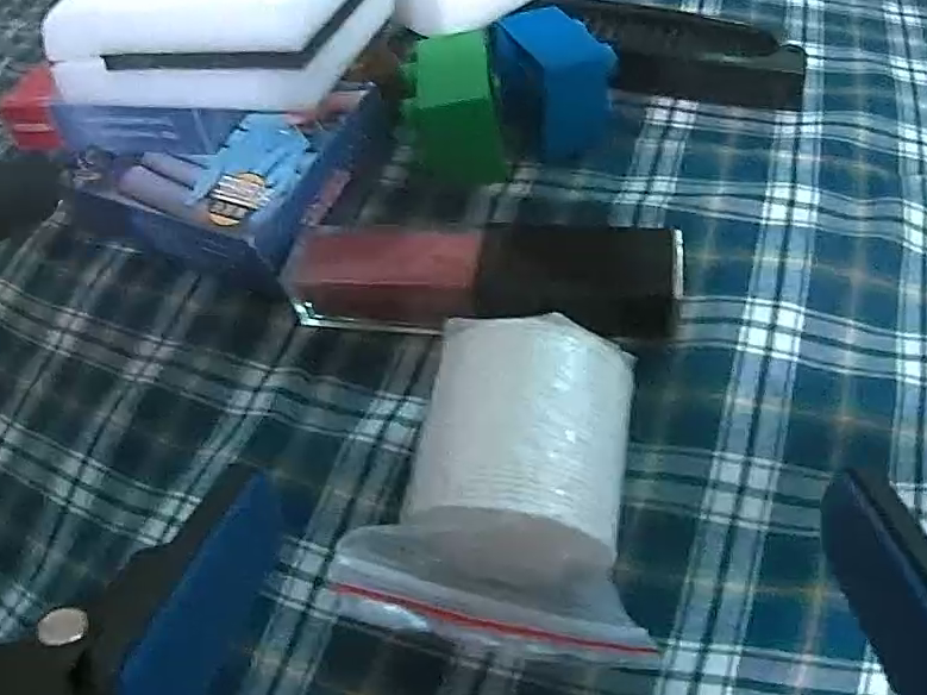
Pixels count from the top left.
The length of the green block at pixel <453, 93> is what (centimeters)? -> 4.1 cm
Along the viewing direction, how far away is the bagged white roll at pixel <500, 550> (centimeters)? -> 11.0 cm
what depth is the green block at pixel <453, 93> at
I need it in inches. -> 7.1 in
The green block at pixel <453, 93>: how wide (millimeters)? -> 24 mm
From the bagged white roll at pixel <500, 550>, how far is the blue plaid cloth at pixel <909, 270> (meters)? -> 0.123 m
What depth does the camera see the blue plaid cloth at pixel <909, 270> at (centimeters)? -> 16.9 cm
